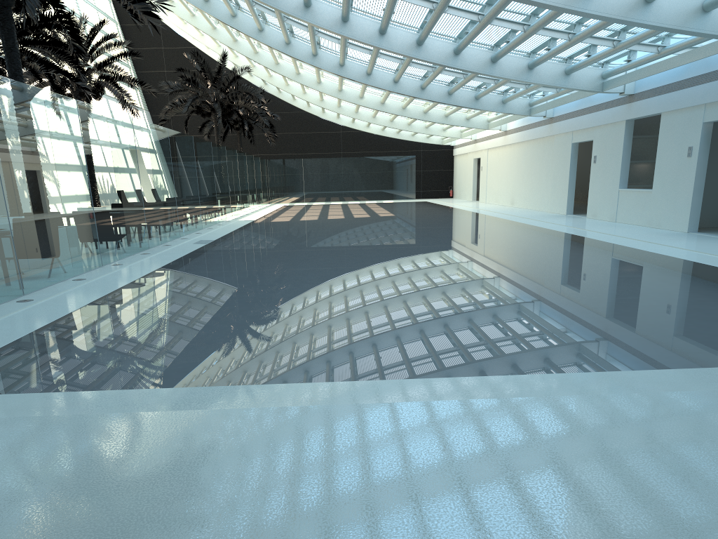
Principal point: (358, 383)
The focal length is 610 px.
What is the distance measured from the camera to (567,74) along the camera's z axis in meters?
15.5

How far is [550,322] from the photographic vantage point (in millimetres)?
5902

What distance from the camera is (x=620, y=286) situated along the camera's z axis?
7650 mm

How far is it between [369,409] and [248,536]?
1444 millimetres

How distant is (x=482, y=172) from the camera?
32.0m

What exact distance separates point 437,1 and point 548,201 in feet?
37.8

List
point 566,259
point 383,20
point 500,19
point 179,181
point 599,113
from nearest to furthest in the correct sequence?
point 566,259 → point 500,19 → point 383,20 → point 179,181 → point 599,113

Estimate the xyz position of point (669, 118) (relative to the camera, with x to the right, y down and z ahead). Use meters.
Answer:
(7.16, -6.12, 14.11)

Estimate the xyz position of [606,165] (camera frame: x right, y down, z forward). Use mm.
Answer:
(7065, -6208, 17474)

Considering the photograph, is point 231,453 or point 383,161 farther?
point 383,161

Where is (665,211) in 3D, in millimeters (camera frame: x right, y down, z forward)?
(7232, -4046, 14412)

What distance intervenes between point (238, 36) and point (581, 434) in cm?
2758

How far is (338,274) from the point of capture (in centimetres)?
926

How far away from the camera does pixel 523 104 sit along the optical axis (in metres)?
21.3

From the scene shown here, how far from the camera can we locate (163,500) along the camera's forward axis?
268 cm

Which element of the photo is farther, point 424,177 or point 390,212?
point 424,177

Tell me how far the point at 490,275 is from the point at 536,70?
31.3 ft

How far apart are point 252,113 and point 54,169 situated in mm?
29901

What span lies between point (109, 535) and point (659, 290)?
696 cm

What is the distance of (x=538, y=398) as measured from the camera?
12.4ft

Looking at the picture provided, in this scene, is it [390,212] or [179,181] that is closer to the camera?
[179,181]

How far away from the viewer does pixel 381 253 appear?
11732 mm

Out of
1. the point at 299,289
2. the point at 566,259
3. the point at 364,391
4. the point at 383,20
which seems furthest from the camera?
the point at 383,20
